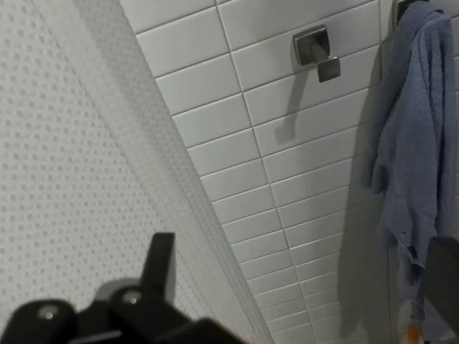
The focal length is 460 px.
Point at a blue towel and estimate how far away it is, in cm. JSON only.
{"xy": [421, 118], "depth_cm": 73.0}
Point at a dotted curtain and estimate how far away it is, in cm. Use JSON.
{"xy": [34, 162], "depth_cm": 29.7}
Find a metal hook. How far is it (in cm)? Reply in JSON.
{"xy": [315, 48], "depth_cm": 71.8}
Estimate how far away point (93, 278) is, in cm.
36.1
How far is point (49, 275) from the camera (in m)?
0.32
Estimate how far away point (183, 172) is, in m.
0.54
